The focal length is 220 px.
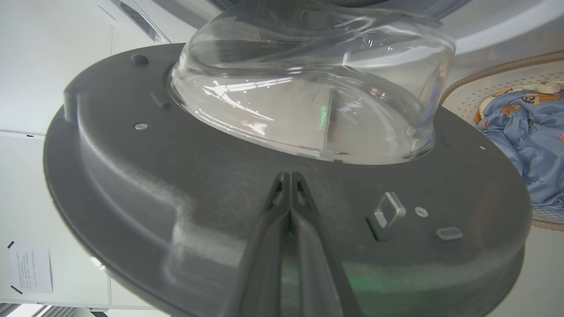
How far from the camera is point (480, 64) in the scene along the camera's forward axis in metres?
0.342

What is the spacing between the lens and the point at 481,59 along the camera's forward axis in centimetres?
32.7

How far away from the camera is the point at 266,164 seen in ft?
0.474

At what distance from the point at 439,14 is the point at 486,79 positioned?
0.635 ft

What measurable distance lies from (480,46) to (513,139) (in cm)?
17.8

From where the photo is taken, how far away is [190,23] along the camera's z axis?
0.359 metres

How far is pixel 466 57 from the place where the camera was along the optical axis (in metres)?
0.328

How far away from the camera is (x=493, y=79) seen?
357 millimetres

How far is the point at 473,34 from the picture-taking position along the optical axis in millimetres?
285

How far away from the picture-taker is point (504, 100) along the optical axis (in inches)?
14.47

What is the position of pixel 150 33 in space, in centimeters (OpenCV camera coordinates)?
(-25.4, -27.7, 42.7)

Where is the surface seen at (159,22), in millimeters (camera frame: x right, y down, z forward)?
(-209, -263, 377)

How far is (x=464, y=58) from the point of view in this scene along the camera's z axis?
0.334 m

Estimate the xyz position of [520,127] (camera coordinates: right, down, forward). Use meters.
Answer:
(0.400, -0.076, 0.343)
